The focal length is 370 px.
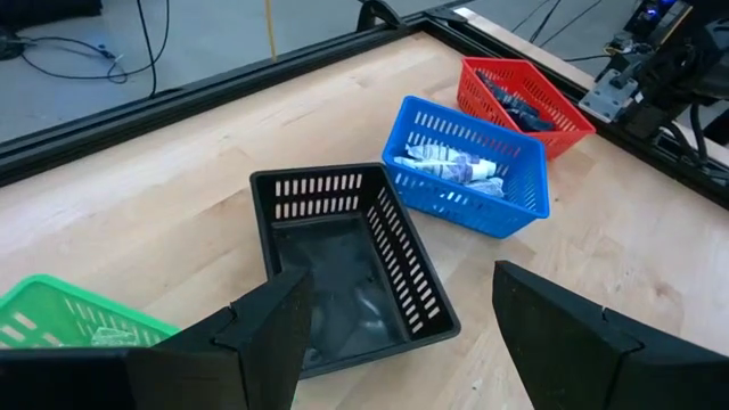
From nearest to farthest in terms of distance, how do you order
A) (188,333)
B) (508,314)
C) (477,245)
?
(188,333)
(508,314)
(477,245)

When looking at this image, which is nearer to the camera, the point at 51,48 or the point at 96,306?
the point at 96,306

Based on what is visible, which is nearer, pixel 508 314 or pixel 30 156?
pixel 508 314

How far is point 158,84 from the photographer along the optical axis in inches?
66.54

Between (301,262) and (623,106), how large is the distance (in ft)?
1.77

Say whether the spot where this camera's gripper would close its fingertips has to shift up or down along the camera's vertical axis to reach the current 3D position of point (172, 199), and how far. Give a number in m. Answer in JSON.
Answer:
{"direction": "up", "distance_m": 0.027}

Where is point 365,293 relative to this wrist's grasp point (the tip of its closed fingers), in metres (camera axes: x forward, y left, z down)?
(0.184, 0.012, 0.048)

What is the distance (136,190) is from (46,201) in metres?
0.06

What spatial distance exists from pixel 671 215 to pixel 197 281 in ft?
1.74

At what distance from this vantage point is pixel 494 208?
1.060 feet

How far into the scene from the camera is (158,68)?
5.779ft

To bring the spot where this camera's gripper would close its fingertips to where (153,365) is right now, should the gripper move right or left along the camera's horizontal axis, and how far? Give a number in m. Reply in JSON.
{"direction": "left", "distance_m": 0.033}

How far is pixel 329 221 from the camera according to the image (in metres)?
0.33

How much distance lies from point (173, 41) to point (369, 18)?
1.77m

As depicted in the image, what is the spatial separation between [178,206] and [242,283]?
0.303 ft

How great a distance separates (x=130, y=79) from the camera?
1679mm

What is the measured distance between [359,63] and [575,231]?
35.1 cm

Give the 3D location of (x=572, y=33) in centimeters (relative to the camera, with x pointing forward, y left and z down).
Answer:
(277.0, -155.3, -133.0)

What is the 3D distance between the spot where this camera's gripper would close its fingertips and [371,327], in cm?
18.2

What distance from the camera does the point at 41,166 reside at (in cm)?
30.2

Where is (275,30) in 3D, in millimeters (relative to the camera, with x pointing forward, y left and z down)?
(2185, 550, -1065)

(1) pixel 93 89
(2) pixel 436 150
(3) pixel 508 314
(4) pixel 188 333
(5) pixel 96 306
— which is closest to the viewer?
(4) pixel 188 333

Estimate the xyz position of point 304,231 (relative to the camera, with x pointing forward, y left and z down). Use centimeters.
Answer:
(31.8, 5.4, 2.0)

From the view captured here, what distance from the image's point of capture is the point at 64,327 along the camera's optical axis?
21.0cm

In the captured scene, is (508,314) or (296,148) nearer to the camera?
(508,314)

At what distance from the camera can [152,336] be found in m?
0.20

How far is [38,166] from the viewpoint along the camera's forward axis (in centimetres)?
30.1
